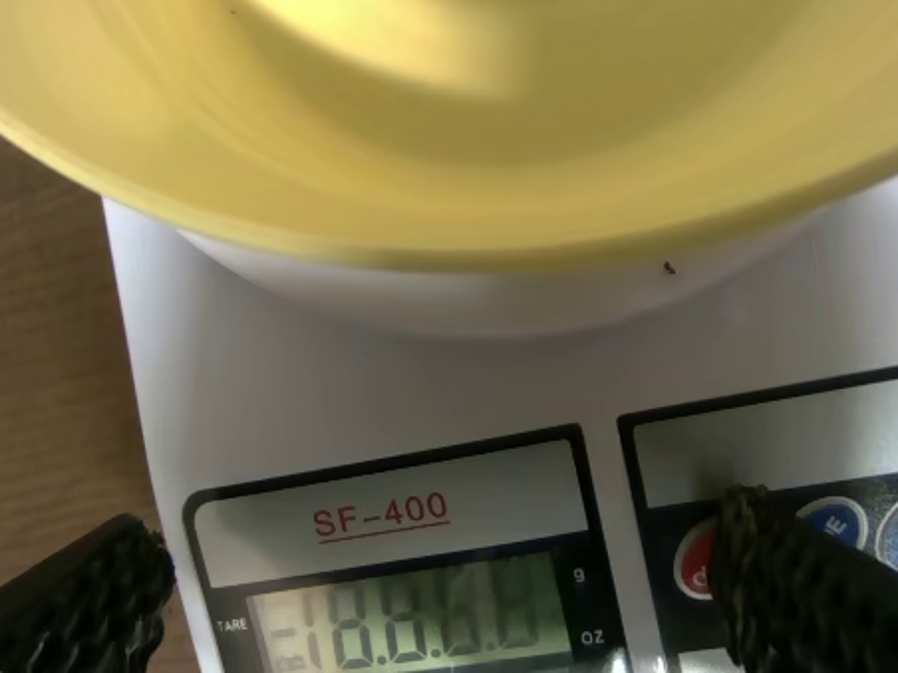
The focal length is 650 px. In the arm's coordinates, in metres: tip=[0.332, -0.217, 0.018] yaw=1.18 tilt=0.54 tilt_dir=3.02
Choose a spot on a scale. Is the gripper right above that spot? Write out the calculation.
Scale: at (370, 405)
Spot straight below the gripper: (436, 534)
Error right in the image ≈ -0.011 m
Error up in the image ≈ 0.021 m
Image right, in the arm's axes = (cos(yaw), sin(yaw)) = (cos(1.18), sin(1.18)) = (0.381, 0.925)
Image up, in the arm's axes = (-sin(yaw), cos(yaw)) = (-0.925, 0.381)
Move = error right * image right + error up * image up = -0.011 * (0.381, 0.925) + 0.021 * (-0.925, 0.381) = (-0.024, -0.002) m
Target = tip + move = (0.332, -0.217) + (-0.024, -0.002) = (0.308, -0.219) m
Length of the move = sqrt((-0.024)^2 + (-0.002)^2) = 0.024 m
Lined up (within 0.02 m)? 0.024 >= 0.02, so no
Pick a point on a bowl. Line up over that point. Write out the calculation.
Bowl: at (388, 96)
Spot straight below the gripper: (436, 534)
Error right in the image ≈ -0.004 m
Error up in the image ≈ 0.063 m
Image right, in the arm's axes = (cos(yaw), sin(yaw)) = (cos(1.18), sin(1.18)) = (0.381, 0.925)
Image up, in the arm's axes = (-sin(yaw), cos(yaw)) = (-0.925, 0.381)
Move = error right * image right + error up * image up = -0.004 * (0.381, 0.925) + 0.063 * (-0.925, 0.381) = (-0.060, 0.020) m
Target = tip + move = (0.332, -0.217) + (-0.060, 0.020) = (0.272, -0.197) m
Length of the move = sqrt((-0.060)^2 + 0.020^2) = 0.063 m
Lined up before the move (within 0.02 m)? 0.063 >= 0.02, so no
